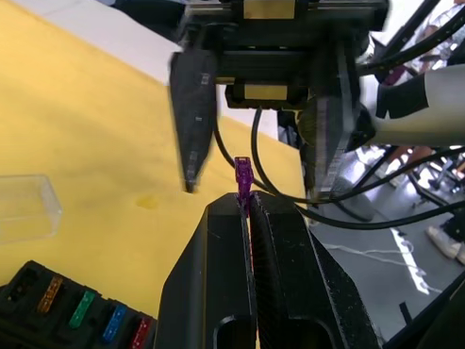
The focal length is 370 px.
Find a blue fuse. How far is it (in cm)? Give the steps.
Pixel: (117, 318)
Edges: (105, 342), (123, 305)
Span in pixels = √((123 − 105)² + (342 − 305)²) = 41 px
Real span ≈ 2.0 cm
Distance = focal length × real span ÷ span in pixels = 370 × 2.0 ÷ 41 = 18.0 cm
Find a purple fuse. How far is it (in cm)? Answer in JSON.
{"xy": [244, 176], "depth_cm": 10.2}
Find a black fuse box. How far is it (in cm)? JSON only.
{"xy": [74, 343], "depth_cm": 16.9}
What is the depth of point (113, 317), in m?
0.184
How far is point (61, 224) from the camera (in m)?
0.246
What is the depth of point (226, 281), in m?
0.062
